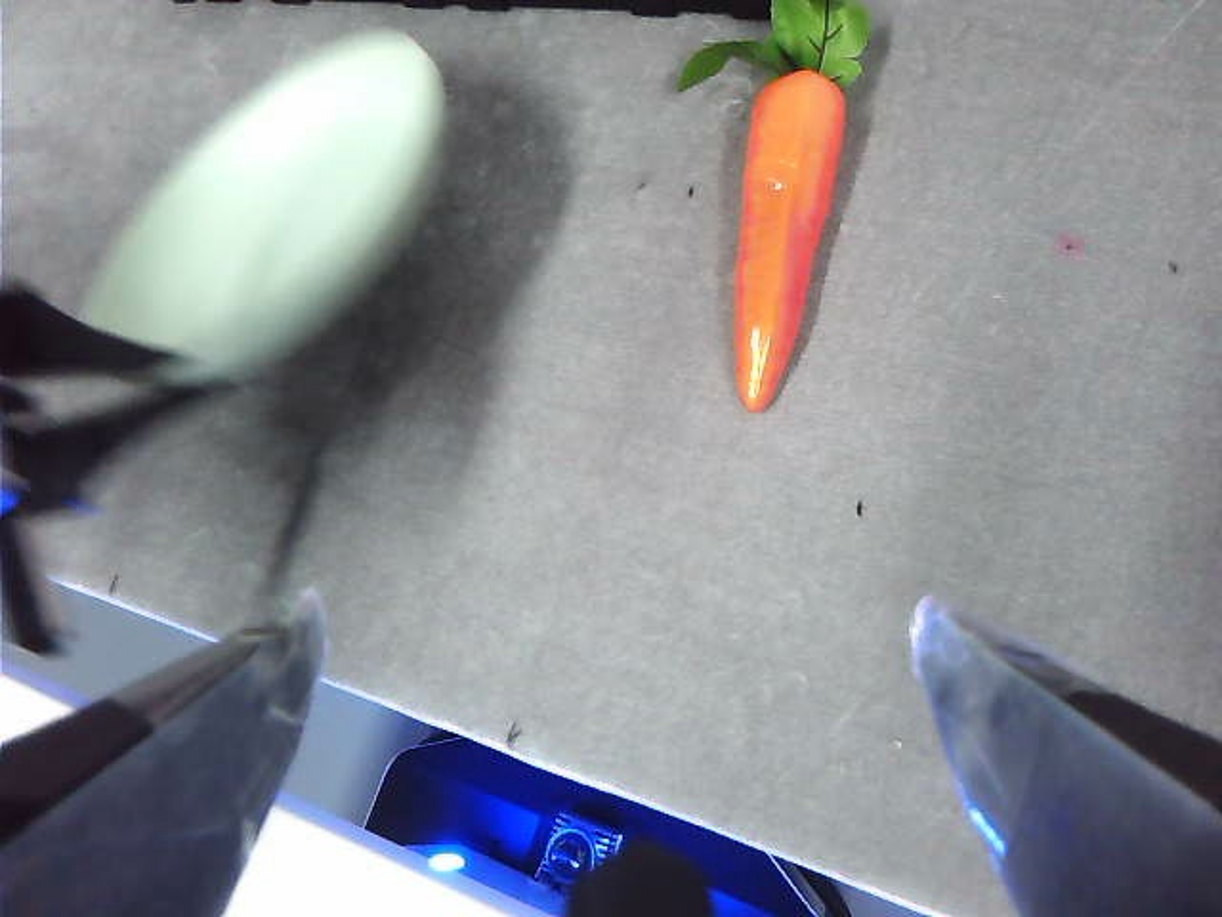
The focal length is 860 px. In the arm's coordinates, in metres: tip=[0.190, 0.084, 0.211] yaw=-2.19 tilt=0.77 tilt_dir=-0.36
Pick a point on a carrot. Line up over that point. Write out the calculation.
Carrot: at (816, 39)
Where the gripper would land: (753, 717)
Gap right in the image: about 0.043 m
Gap up in the image: about 0.269 m
Image right, in the arm's axes = (cos(yaw), sin(yaw)) = (cos(-2.19), sin(-2.19)) = (-0.580, -0.814)
Image up, in the arm's axes = (-sin(yaw), cos(yaw)) = (0.814, -0.580)
Move = gap right * image right + gap up * image up = 0.043 * (-0.580, -0.814) + 0.269 * (0.814, -0.580) = (0.194, -0.191) m
Goal = tip + move = (0.190, 0.084) + (0.194, -0.191) = (0.384, -0.107) m
Distance to move = sqrt(0.194^2 + (-0.191)^2) = 0.272 m
Lined up before the move (within 0.02 m)? 0.272 >= 0.02, so no
